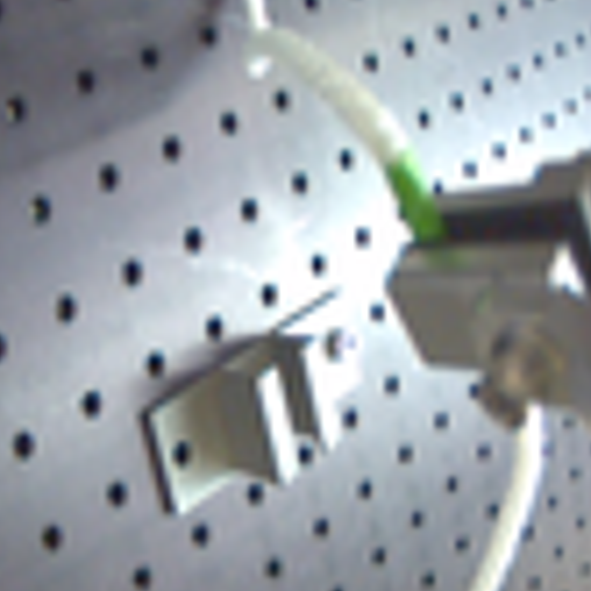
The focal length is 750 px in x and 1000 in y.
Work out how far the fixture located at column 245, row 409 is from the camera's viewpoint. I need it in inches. Roughly 9.7in.
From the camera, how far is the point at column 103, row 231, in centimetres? Roughly 23.2cm.
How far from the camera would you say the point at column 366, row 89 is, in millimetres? I'd say 300mm.
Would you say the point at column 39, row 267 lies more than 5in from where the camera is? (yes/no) yes
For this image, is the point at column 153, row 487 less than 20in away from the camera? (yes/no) yes
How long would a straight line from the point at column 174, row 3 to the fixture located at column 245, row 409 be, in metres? Best guess: 0.106m.
